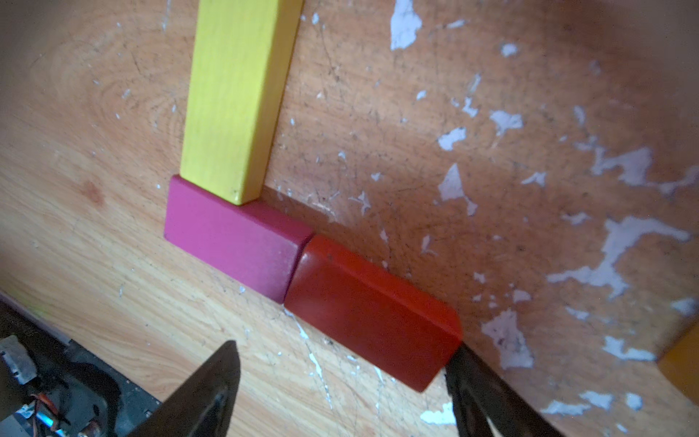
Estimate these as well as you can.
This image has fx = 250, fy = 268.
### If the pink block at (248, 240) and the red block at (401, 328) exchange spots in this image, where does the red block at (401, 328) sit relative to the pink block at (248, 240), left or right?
Left

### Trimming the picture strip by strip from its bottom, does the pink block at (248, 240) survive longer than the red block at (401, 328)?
Yes

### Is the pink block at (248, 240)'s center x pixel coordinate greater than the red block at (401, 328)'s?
No

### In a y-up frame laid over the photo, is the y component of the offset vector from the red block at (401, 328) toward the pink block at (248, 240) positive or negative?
Positive

